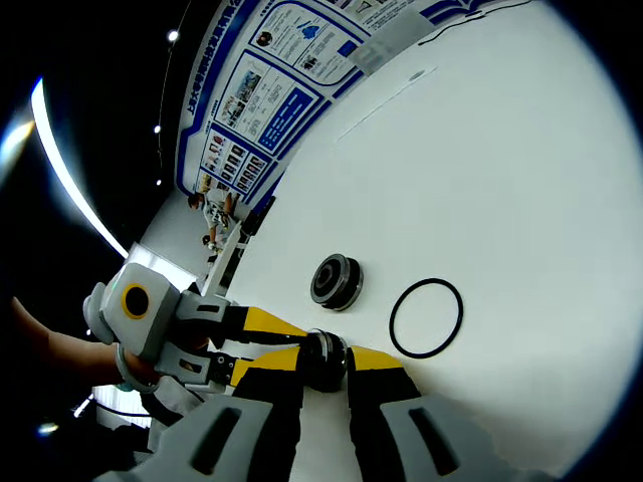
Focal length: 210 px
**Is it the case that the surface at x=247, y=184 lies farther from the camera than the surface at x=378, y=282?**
Yes

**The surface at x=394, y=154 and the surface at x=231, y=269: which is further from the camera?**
Of the pair the surface at x=394, y=154 and the surface at x=231, y=269, the one farther out is the surface at x=231, y=269.

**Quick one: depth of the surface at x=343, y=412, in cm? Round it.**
The surface at x=343, y=412 sits 10cm from the camera.

